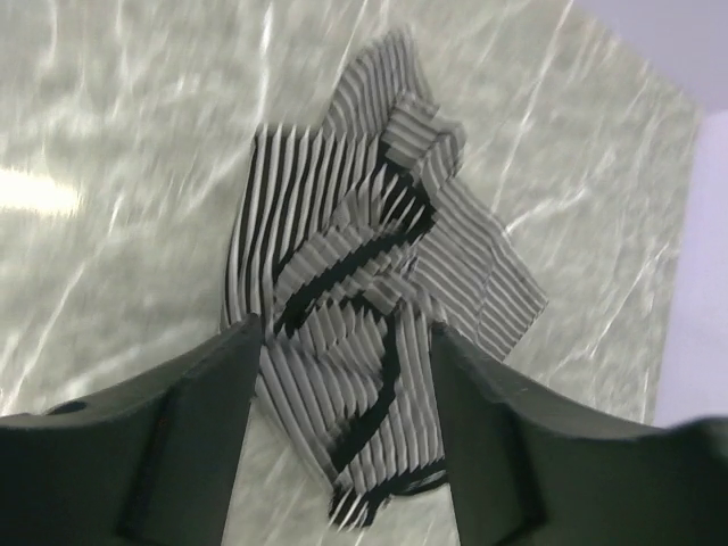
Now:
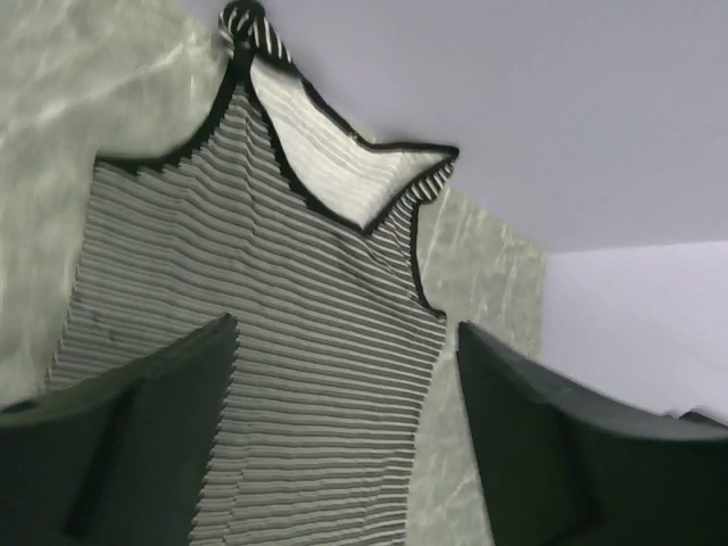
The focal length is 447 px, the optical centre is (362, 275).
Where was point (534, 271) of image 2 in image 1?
[682, 130]
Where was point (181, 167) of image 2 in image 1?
out of view
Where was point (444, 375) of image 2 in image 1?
[554, 227]
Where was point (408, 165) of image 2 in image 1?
out of view
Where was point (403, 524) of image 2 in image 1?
hidden
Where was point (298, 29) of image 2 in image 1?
out of view
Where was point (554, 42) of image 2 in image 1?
out of view
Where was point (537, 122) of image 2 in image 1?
out of view
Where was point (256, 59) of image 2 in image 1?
out of view
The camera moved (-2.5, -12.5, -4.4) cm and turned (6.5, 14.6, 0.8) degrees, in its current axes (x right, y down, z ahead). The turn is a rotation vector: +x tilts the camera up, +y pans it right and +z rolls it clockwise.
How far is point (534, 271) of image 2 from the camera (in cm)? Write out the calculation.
In image 1: (682, 130)
Lens distortion: small
With the camera's turn undone = (682, 130) rotated by (-6.5, -14.6, -0.8) degrees = (526, 196)
Shift in y = 196 - 271 = -75 px
Pixels from centre = 196 - 275 = -79 px
Depth = (focal length × move down - pixels from centre × move ahead) / shift = (447 × (-12.5) - (-79) × (-4.4)) / (-75) = (-5587.5 - 347.6) / (-75) = -5935.1 / (-75) = 79.1 cm
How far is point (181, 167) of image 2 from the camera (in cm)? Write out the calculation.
In image 1: out of view, so can't triangulate
Depth by eye ≈ 33.2 cm
